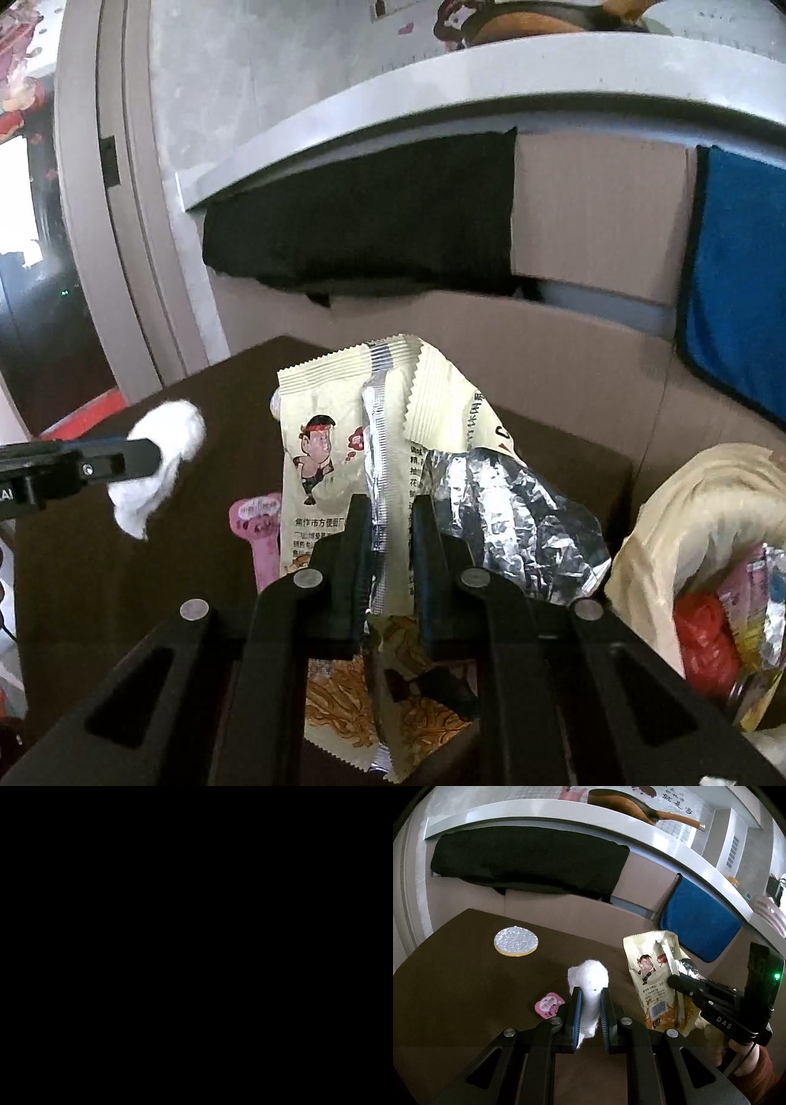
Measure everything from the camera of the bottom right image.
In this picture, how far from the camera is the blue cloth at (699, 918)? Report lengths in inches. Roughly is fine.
roughly 15 inches
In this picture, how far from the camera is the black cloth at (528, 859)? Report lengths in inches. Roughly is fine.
roughly 12 inches
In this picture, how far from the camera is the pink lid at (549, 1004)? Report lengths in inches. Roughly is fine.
roughly 9 inches
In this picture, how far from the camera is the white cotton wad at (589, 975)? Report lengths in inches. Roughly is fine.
roughly 5 inches
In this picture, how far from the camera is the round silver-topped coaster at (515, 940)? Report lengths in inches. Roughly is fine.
roughly 13 inches
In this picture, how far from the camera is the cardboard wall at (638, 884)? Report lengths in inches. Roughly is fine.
roughly 14 inches
